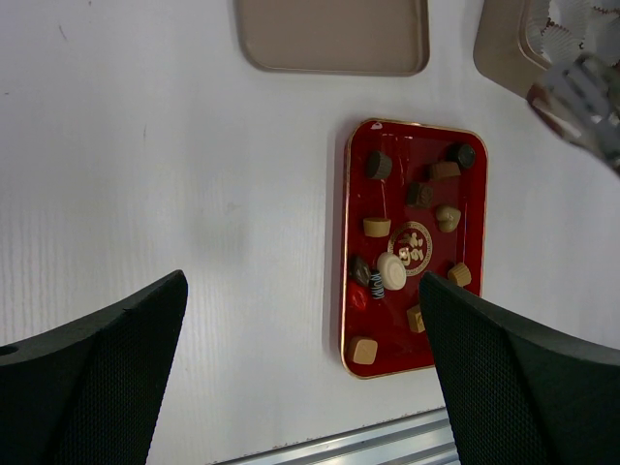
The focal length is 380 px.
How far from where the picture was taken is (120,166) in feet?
0.903

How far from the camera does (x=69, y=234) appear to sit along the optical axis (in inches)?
10.44

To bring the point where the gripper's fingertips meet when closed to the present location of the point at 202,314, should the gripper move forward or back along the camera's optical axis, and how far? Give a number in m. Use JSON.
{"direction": "forward", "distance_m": 0.157}

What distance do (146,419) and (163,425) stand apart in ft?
0.727

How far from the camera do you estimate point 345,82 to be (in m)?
0.343

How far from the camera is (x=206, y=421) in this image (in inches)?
12.34

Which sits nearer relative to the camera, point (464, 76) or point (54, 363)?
point (54, 363)

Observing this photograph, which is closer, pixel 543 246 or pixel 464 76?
pixel 464 76

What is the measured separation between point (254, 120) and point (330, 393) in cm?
25.7

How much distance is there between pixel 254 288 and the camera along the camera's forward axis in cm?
32.2

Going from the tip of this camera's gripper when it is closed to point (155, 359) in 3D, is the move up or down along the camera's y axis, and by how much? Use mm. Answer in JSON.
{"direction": "down", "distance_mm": 21}

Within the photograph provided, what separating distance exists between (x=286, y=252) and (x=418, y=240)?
140mm

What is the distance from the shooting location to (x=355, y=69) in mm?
344

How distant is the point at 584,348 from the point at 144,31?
31.7cm

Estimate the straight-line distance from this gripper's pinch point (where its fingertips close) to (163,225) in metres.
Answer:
0.180

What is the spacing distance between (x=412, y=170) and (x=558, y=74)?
0.139m

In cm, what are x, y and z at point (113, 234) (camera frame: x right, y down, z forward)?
(-14.4, 0.0, 27.7)

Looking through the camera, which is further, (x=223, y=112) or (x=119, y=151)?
(x=223, y=112)

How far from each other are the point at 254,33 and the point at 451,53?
21.0cm

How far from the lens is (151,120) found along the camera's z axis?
0.281m

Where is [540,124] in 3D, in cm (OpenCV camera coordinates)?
(27.4, -13.2, 44.9)

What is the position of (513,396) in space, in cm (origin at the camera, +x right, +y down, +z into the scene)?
(4.5, 3.6, 8.3)

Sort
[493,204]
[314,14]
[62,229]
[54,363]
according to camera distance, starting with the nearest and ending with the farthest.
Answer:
1. [54,363]
2. [62,229]
3. [314,14]
4. [493,204]

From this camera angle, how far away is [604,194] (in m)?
0.509

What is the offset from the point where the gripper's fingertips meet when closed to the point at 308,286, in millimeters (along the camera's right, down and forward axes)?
(1, 28, 192)

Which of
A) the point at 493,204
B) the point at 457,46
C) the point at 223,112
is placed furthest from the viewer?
the point at 493,204

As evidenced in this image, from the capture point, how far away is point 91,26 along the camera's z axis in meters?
0.262
